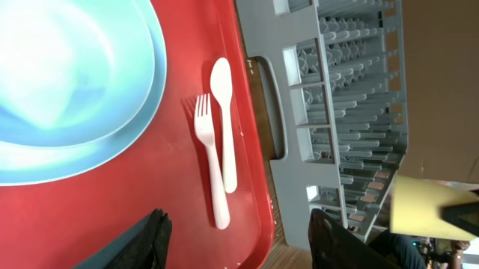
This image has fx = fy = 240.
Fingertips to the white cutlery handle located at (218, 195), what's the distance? roughly 18.6 cm
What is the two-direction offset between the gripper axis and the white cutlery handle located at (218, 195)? 2.3 cm left, 11.1 cm down
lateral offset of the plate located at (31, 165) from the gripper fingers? 13.5 cm left
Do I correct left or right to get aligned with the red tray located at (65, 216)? left
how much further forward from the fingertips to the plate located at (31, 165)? roughly 6.0 cm
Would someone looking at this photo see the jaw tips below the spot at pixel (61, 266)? no
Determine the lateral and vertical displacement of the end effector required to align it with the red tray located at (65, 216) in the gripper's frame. 13.0 cm left, 6.1 cm down
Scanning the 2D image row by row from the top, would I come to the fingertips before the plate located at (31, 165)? no
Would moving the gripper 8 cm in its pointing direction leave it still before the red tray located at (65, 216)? no
